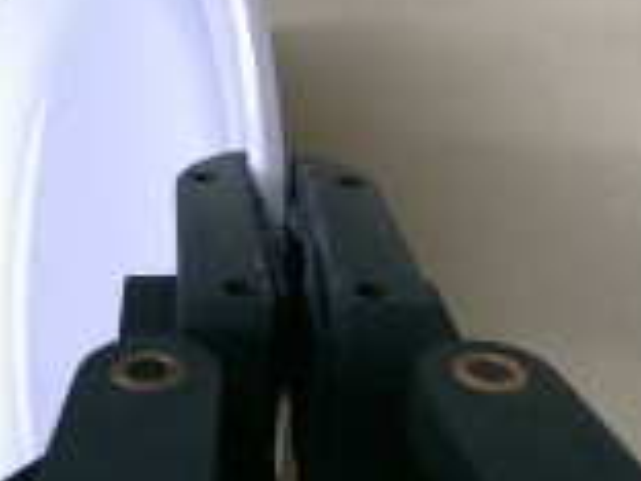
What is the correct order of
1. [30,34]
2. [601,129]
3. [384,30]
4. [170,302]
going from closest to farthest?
[170,302]
[601,129]
[384,30]
[30,34]

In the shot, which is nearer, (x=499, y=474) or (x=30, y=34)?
(x=499, y=474)

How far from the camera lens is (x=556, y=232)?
14.8cm

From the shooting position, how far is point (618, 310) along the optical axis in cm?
13.8

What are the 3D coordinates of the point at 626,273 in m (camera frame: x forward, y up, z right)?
(0.138, -0.005, 0.044)

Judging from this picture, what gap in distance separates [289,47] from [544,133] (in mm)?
73

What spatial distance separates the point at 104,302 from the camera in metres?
0.206

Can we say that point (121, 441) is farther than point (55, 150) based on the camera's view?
No

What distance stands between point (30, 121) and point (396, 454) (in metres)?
0.186

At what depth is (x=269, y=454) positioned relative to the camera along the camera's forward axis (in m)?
0.081

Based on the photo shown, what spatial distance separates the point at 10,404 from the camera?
23.4 centimetres

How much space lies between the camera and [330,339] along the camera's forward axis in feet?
0.261

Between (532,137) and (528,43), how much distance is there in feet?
0.058

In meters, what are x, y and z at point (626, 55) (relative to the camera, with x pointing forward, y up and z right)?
(0.146, 0.029, 0.047)

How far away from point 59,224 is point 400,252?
0.160 meters

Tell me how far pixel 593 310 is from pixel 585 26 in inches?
1.84

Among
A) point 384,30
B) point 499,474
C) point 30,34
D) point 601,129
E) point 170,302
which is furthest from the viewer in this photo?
point 30,34

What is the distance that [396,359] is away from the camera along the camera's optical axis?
78mm

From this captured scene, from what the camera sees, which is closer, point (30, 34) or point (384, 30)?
point (384, 30)

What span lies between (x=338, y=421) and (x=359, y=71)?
120 mm

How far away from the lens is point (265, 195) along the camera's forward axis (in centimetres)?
10.4

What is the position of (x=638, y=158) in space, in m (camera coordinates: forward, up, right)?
(0.141, 0.012, 0.047)

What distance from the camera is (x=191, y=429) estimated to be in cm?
6.5
